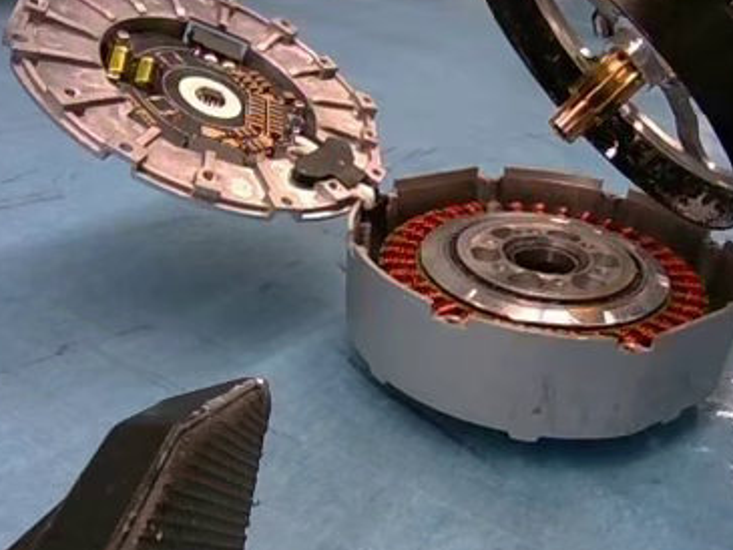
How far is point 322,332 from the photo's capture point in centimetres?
20.4

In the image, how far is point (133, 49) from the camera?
0.672 feet

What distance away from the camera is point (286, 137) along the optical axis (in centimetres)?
21.1

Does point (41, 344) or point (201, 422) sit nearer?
point (201, 422)

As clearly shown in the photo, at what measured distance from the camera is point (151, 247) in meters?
0.239

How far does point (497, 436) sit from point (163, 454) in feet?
0.347

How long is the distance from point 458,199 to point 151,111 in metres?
0.082

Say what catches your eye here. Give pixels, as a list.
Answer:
- motor housing [539, 328]

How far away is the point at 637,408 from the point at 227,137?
115 mm

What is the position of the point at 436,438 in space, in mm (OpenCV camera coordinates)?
(15, 35, 167)

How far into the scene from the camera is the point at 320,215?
188mm

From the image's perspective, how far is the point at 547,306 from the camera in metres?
0.166

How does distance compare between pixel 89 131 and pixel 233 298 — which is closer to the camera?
pixel 89 131

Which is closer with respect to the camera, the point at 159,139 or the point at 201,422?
the point at 201,422

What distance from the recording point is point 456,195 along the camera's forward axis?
0.222 m

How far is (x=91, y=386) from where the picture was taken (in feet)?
0.577

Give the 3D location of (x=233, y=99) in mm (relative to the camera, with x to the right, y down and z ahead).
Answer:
(-33, -44, 212)

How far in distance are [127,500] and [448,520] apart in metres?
0.086
